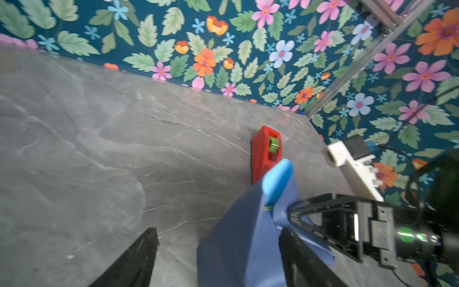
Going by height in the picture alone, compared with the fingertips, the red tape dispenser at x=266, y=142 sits higher.
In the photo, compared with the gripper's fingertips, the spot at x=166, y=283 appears lower.
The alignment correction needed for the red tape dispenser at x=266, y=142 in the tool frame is 12 cm to the right and 9 cm down.
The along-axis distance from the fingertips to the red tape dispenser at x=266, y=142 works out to 31 cm.
